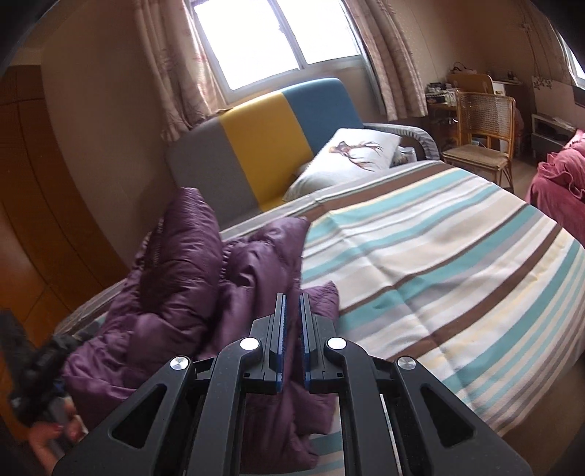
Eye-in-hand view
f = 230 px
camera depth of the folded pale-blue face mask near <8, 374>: Not in frame
can see the striped bed: Yes
